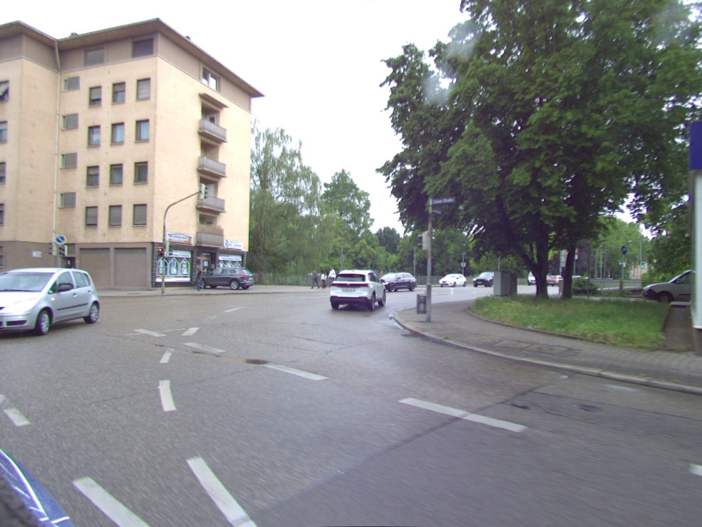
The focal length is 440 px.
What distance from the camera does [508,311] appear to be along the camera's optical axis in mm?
13285

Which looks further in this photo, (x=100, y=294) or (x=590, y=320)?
(x=100, y=294)

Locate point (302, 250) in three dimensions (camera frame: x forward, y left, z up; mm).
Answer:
(51804, 5684, 1462)

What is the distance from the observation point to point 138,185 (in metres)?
30.9

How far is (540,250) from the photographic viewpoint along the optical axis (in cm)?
1994

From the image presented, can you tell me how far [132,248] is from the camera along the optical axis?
31.0 m

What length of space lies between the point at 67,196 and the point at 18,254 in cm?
515

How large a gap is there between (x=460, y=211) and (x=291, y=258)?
128 ft

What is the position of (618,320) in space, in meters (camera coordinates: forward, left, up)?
(10.84, -6.84, -1.42)

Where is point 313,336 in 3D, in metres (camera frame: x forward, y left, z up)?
(11.22, 0.95, -1.81)

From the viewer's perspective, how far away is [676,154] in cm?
1636

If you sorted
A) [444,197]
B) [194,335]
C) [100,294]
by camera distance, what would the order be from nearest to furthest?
[194,335] → [100,294] → [444,197]

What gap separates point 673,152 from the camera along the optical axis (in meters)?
14.1

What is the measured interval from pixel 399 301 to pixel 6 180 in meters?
28.7

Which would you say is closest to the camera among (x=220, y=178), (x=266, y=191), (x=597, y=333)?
(x=597, y=333)

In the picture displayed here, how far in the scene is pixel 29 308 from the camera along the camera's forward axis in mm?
10497

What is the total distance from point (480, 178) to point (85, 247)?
97.2ft

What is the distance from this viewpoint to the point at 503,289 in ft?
65.8

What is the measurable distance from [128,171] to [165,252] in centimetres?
764

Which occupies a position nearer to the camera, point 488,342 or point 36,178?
point 488,342

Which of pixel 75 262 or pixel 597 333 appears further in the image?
pixel 75 262

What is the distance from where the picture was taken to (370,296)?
1756cm

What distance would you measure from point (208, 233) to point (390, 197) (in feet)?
60.8
